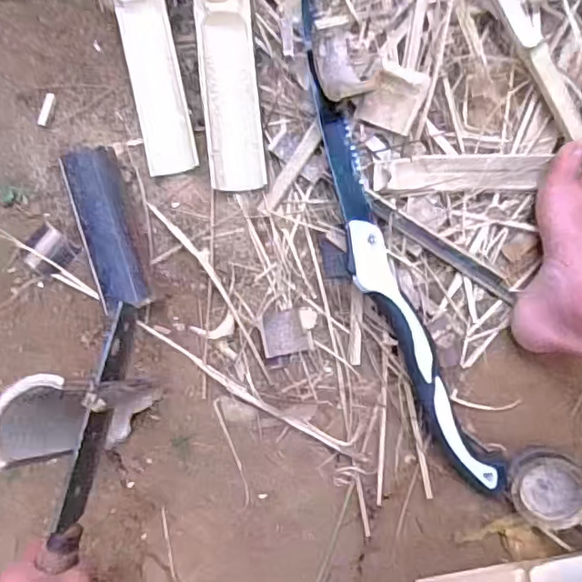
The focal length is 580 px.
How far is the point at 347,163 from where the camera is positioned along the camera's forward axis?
638mm

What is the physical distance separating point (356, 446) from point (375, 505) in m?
0.071

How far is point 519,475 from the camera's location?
60.9 cm

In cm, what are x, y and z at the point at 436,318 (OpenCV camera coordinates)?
(16.7, 3.2, 66.0)

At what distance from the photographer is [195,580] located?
65.2cm

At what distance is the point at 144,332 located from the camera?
0.672m

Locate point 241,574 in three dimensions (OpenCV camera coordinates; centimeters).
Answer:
(-5.6, 32.1, 65.2)

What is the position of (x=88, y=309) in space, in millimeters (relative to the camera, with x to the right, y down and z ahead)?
(-239, 22, 684)

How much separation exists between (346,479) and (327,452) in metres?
0.036

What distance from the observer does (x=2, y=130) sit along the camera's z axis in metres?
0.677

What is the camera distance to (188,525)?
2.165 feet

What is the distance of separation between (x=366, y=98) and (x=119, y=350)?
381mm

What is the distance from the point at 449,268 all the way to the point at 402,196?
0.100m

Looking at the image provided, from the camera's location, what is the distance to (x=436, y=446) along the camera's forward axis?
0.650 meters

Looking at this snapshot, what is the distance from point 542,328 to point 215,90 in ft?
1.453

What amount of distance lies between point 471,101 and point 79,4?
18.82 inches

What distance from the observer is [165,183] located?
26.70 inches

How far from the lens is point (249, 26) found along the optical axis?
24.69 inches
